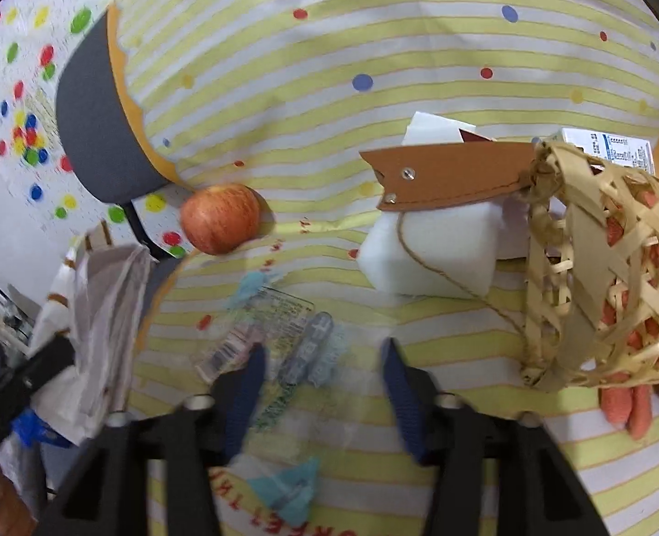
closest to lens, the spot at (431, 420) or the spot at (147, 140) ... the spot at (431, 420)
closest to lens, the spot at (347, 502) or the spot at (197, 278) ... the spot at (347, 502)
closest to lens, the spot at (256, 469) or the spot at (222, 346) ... the spot at (256, 469)
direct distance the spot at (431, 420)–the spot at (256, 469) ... 0.084 m
